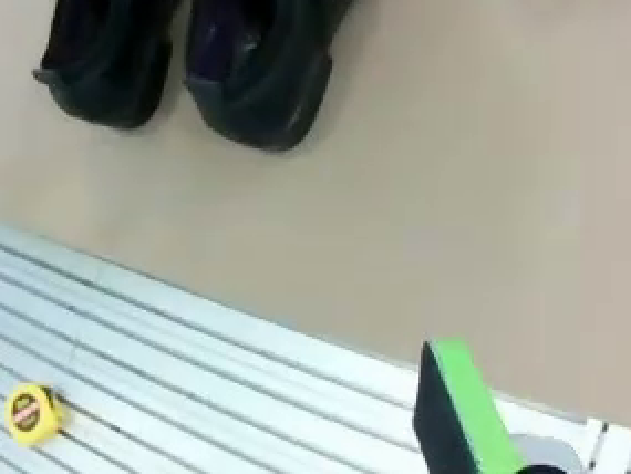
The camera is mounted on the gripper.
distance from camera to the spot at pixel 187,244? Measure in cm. Approx. 57.6 cm.
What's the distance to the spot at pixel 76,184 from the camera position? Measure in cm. Approx. 62.6 cm.
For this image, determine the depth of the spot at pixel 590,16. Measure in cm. Approx. 48.0 cm.
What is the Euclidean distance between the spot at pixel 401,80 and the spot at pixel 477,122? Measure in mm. Approx. 61 mm.
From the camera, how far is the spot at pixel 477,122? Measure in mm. Approx. 503 mm.
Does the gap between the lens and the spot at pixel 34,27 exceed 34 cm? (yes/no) Yes.
